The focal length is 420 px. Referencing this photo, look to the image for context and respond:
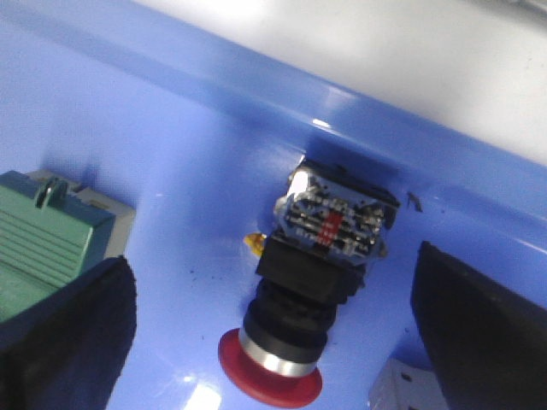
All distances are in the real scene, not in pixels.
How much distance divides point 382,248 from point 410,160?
0.03 meters

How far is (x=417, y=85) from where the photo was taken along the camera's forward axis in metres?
0.15

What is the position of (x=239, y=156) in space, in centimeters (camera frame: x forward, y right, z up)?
(16.4, -1.3, 1.1)

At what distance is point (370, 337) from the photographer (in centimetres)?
16.6

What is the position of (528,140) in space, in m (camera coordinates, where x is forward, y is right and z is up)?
(0.147, 0.088, 0.016)

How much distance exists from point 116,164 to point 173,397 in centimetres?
10.6

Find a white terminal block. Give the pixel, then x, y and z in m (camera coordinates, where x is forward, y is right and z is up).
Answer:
[400,388], at (0.146, 0.044, -0.070)

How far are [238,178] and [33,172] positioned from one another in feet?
0.27

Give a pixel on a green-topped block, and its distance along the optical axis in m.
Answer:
(44, 239), 0.151 m

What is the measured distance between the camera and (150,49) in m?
0.14

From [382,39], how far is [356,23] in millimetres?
11

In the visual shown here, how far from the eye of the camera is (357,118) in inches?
4.94

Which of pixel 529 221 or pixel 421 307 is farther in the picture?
pixel 529 221

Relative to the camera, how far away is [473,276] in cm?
8.5

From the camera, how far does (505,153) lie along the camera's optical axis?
11.9 centimetres

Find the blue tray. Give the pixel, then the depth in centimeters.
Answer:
[172, 163], 17.0 centimeters

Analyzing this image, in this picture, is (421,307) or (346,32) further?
(346,32)

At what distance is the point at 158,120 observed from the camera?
0.17 meters

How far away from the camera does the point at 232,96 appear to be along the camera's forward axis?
0.14 metres

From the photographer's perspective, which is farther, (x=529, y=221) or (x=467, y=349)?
(x=529, y=221)

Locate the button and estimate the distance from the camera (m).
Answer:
[299,295], 0.141 m
